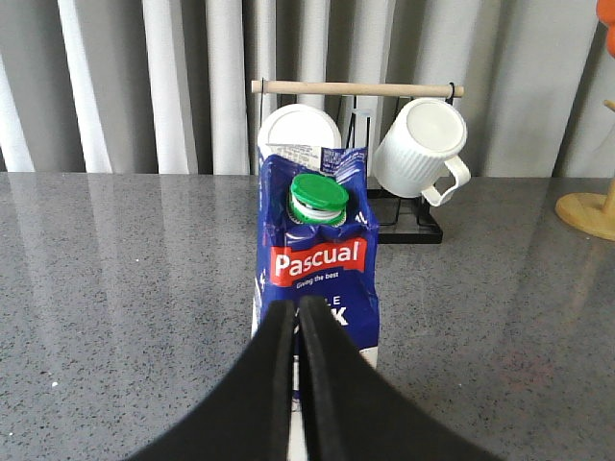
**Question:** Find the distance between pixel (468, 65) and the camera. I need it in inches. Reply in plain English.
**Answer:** Pixel (468, 65) appears at a camera distance of 26.8 inches.

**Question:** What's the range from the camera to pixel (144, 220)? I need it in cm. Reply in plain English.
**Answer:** Pixel (144, 220) lies at roughly 58.9 centimeters from the camera.

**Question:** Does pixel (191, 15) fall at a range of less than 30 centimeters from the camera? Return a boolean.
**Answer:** false

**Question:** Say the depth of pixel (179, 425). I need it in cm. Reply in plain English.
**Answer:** Measured from the camera, pixel (179, 425) is 6.5 centimeters away.

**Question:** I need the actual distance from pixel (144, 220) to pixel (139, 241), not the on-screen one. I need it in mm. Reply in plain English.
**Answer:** Straight-line distance, pixel (144, 220) to pixel (139, 241): 52 millimeters.

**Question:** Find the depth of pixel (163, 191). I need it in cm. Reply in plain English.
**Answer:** The depth of pixel (163, 191) is 66.3 centimeters.

